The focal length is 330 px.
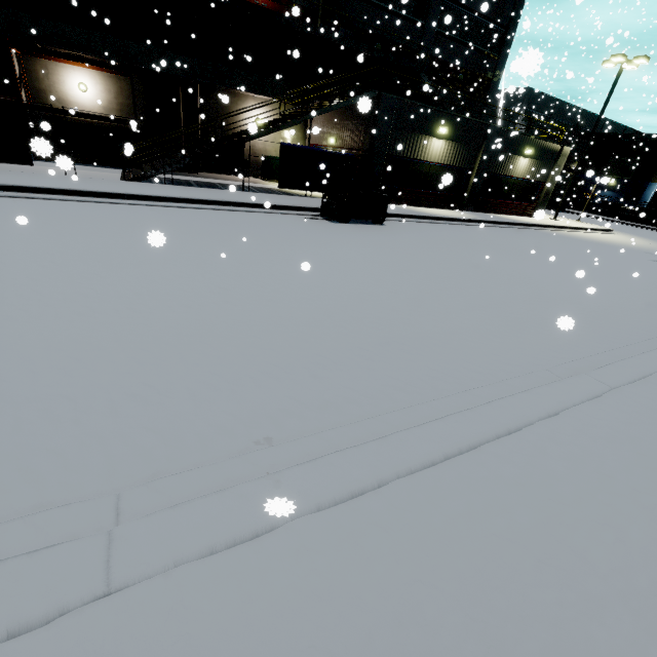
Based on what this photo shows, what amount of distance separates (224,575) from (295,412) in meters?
1.59

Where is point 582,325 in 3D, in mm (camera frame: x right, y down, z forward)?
(5006, -51, 6473)

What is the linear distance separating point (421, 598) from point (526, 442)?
1748 mm

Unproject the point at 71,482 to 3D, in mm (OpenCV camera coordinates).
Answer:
(-1766, 1061, 2256)

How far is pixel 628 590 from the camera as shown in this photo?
6.26 ft

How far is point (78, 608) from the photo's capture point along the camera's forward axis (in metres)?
1.50

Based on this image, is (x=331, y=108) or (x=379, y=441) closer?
(x=379, y=441)

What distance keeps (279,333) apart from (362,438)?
2.07 metres

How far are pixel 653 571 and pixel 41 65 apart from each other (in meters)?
25.2

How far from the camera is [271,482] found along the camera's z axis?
2.15 meters

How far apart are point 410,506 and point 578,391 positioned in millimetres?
2763

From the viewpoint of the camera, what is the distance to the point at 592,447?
9.70ft

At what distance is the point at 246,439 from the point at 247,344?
5.05 feet

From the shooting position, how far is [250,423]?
2.97 metres

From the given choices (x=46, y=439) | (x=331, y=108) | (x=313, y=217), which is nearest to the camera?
(x=46, y=439)

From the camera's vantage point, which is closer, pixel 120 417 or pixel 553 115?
pixel 120 417

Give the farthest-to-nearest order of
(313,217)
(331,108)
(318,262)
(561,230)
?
(561,230)
(331,108)
(313,217)
(318,262)

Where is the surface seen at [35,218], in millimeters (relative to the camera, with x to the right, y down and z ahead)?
(-6768, -2548, 7586)

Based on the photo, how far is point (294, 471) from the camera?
2252mm

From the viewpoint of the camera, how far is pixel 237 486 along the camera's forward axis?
6.89ft

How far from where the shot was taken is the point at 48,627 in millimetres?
1427

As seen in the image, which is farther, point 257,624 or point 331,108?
point 331,108

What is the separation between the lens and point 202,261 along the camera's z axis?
21.7 feet
